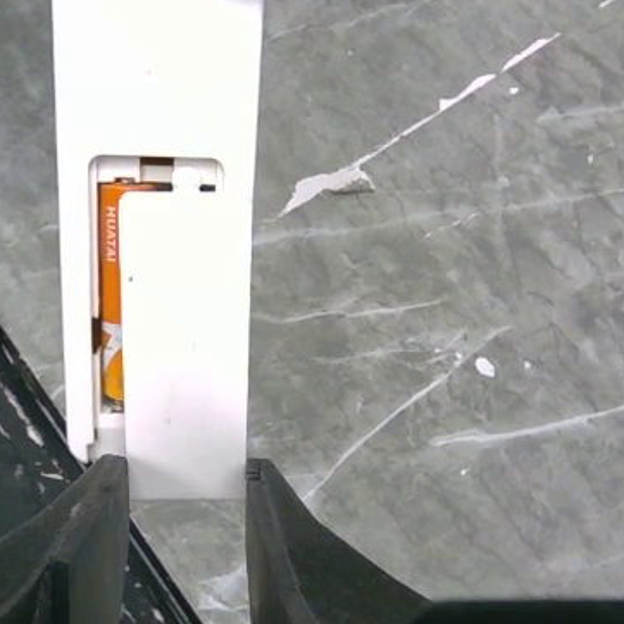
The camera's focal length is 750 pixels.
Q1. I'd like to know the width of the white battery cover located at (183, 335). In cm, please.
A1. Maybe 2.3 cm.

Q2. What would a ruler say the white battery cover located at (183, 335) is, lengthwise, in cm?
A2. Estimated 6.0 cm.

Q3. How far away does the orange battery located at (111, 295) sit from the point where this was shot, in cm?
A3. 14.1 cm from the camera.

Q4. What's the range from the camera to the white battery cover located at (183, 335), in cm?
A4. That's 14.1 cm.

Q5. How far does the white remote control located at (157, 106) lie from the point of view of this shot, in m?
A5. That's 0.128 m.

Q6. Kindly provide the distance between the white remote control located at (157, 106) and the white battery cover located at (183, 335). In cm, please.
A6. I get 4.1 cm.

